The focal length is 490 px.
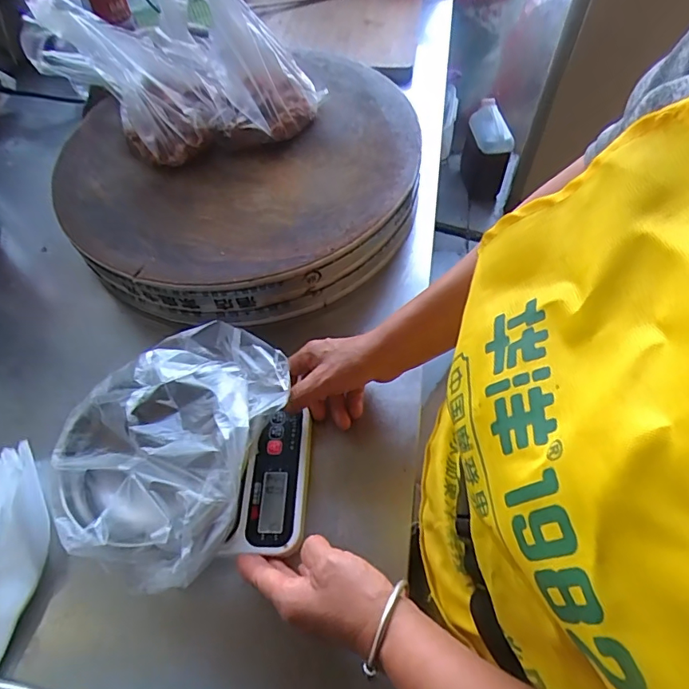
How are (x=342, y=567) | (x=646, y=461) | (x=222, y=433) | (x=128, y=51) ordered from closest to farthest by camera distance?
(x=646, y=461), (x=342, y=567), (x=222, y=433), (x=128, y=51)

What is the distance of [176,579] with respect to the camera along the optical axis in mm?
359

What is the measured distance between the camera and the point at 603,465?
0.158 metres

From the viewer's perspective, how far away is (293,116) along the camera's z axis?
0.617 meters

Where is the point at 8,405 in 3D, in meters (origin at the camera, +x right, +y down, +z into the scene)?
(-0.361, 0.065, 0.522)

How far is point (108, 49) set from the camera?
19.71 inches

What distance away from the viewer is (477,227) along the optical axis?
175.8 centimetres

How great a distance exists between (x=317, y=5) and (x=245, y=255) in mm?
683

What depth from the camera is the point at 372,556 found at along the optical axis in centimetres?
43.0

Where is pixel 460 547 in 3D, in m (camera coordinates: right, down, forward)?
(0.078, 0.137, 0.334)

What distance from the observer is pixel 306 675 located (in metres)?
0.389

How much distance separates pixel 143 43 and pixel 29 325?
35.6cm

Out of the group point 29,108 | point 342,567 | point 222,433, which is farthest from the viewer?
point 29,108

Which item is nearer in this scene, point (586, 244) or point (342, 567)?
point (586, 244)

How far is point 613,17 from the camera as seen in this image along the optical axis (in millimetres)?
1260

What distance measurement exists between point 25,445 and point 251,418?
9.42 inches

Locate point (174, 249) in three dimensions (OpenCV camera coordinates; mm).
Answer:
(-183, -102, 519)

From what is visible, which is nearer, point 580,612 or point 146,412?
point 580,612

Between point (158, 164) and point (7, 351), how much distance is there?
28.3 cm

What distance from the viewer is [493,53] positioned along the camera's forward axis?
1.808 meters

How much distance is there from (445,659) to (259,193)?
489mm

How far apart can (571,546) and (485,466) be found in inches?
2.07

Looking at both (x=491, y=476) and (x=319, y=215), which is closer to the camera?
(x=491, y=476)
